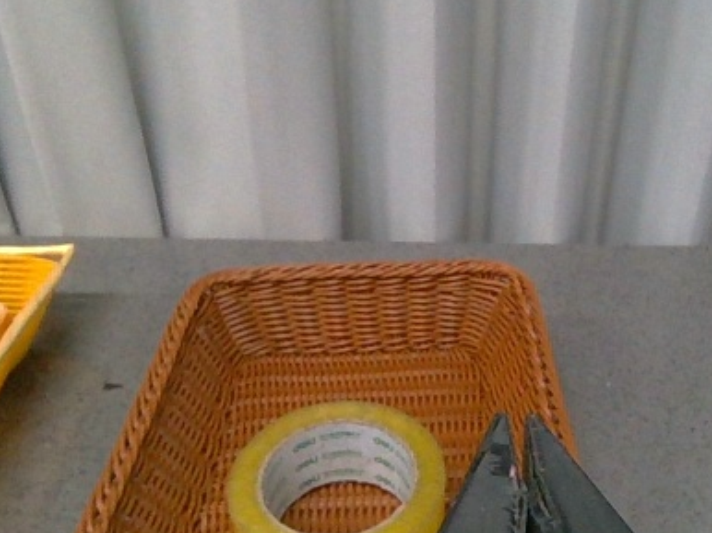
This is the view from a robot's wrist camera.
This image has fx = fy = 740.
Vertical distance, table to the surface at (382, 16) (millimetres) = 204
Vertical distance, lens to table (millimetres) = 343
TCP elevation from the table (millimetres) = 272
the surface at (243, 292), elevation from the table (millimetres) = 54
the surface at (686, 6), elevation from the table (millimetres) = 213
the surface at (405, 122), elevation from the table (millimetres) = 115
